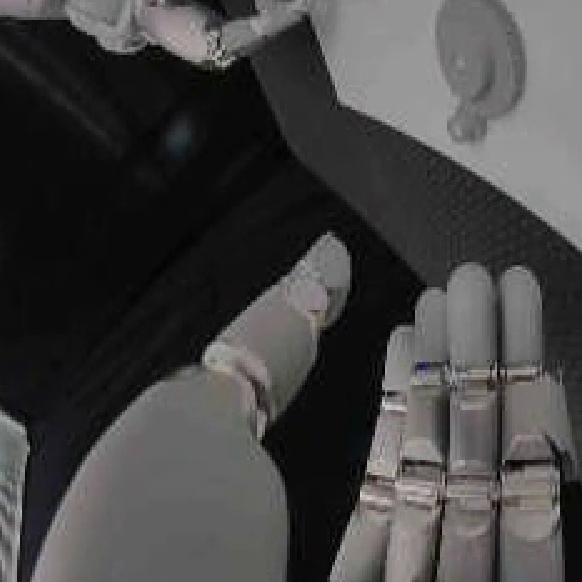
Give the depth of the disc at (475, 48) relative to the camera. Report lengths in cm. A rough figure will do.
16 centimetres

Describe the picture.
Jointed grey robot hand parts are seen over a glossy black surface, with a dark textured strip and a pale area holding a rounded grey object beyond it.

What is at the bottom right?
Grey robotic fingers.

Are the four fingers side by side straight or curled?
They look mostly straight.

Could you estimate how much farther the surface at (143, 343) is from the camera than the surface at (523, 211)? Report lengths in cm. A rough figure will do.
130 centimetres

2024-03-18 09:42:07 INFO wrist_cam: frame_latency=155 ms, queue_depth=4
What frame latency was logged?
The logged frame latency was 155 ms.

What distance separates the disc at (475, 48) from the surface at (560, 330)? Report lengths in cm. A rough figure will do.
18 centimetres

